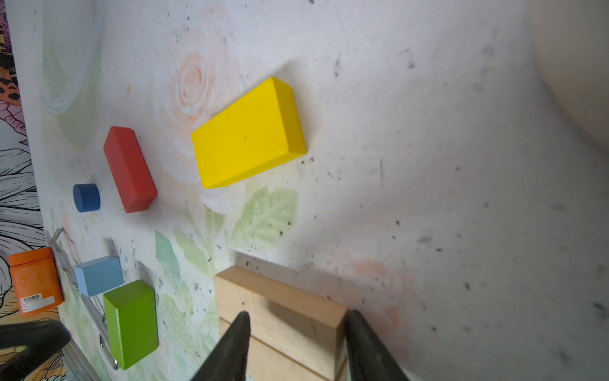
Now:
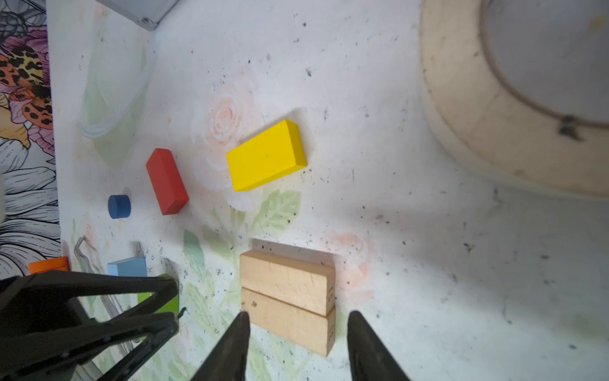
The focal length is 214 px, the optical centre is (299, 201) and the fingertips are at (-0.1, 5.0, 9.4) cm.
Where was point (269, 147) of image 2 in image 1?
[248, 125]
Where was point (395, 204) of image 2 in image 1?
[455, 221]
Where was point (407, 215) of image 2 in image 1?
[478, 242]
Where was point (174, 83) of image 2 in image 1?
[130, 36]
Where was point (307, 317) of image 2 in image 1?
[307, 376]
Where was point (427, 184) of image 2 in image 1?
[524, 191]
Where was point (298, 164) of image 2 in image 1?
[292, 151]
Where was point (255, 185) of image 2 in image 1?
[231, 181]
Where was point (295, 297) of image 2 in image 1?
[289, 346]
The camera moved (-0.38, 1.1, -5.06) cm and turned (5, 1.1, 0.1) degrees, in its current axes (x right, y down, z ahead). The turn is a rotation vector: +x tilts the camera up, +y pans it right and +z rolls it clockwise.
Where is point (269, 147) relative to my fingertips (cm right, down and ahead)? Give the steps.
In image 1: (248, 125)
Lens distortion: small
Without the rotation = (248, 125) rotated by (-5, -1.1, -0.1) degrees = (245, 145)
Shift in x = 245 - 269 = -24 px
Pixels from centre = 245 - 299 = -54 px
Depth = (focal length · move right - pixels from centre · move ahead) / shift = (214 · (-0.38) - (-54) · (-5.06)) / (-24) = (-81.32 - 273.24) / (-24) = -354.56 / (-24) = 14.8 cm
Right of the camera ≈ -2.1 cm
Down from the camera ≈ -3.5 cm
From the fingertips = (right, down, depth) - fingertips = (-2.1, -3.5, 14.8) - (-0.1, 5.0, 9.4) = (-2.0, -8.5, 5.4) cm
Between the fingers? no
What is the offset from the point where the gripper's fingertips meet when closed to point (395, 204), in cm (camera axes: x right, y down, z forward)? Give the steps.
In image 1: (455, 221)
Lens distortion: small
Without the rotation = (455, 221) rotated by (-5, -1.1, -0.1) degrees = (451, 239)
Shift in x = 451 - 395 = 56 px
Pixels from centre = 451 - 299 = 152 px
Depth = (focal length · move right - pixels from centre · move ahead) / shift = (214 · (-0.38) - 152 · (-5.06)) / 56 = (-81.32 - (-769.12)) / 56 = 687.8 / 56 = 12.3 cm
Right of the camera = (x - centre x) · depth / focal length = (395 - 299) · 12.3 / 214 = 5.5 cm
Down from the camera = (y - centre y) · depth / focal length = (204 - 201) · 12.3 / 214 = 0.2 cm
From the fingertips = (right, down, depth) - fingertips = (5.5, 0.2, 12.3) - (-0.1, 5.0, 9.4) = (5.6, -4.8, 2.9) cm
Between the fingers? no
